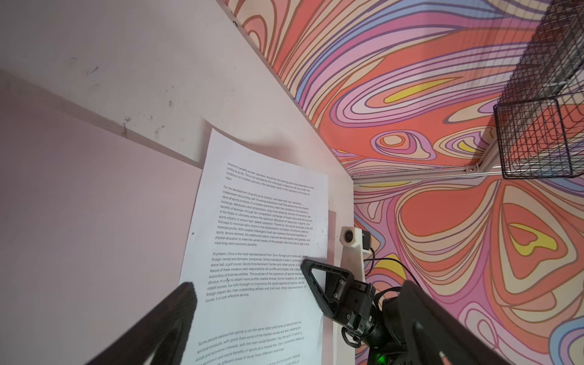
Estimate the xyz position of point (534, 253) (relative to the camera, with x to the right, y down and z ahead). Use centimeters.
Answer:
(72.3, 20.9, 61.3)

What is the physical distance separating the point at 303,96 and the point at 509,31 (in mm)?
367

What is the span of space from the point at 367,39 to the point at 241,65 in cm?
22.4

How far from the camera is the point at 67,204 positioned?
0.138m

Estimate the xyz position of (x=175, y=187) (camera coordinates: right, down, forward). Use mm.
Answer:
(-118, 8, 203)

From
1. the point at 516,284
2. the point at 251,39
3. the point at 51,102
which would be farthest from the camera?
the point at 516,284

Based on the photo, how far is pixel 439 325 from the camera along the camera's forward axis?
0.069m

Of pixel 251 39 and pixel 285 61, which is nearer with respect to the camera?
pixel 251 39

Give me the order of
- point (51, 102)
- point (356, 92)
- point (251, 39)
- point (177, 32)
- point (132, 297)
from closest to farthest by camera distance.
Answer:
point (51, 102), point (132, 297), point (177, 32), point (251, 39), point (356, 92)

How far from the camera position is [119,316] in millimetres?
158

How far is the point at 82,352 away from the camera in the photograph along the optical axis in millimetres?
139

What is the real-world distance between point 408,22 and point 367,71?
0.099 m

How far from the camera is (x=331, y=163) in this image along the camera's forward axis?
25.38 inches

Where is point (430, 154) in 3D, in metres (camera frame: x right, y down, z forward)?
(0.477, -0.079, 0.716)

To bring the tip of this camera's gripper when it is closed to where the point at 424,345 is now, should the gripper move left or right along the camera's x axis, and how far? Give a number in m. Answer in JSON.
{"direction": "right", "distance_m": 0.052}

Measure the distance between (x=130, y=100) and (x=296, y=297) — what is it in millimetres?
293

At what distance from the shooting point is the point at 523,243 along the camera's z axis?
63.2 cm

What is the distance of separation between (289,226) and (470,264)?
0.716 m

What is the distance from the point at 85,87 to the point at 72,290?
13.5 centimetres

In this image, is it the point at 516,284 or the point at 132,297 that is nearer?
the point at 132,297

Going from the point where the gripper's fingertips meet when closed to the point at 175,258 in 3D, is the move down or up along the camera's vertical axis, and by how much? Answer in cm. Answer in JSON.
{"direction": "down", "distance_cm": 2.1}

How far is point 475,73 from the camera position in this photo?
0.407 metres

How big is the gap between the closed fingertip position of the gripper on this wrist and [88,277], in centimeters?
15.4

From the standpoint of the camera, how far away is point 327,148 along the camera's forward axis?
614mm

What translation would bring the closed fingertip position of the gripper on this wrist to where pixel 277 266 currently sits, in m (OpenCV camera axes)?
(-0.023, 0.064, 0.194)

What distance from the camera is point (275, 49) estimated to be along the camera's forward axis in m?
0.378

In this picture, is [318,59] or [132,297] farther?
[318,59]
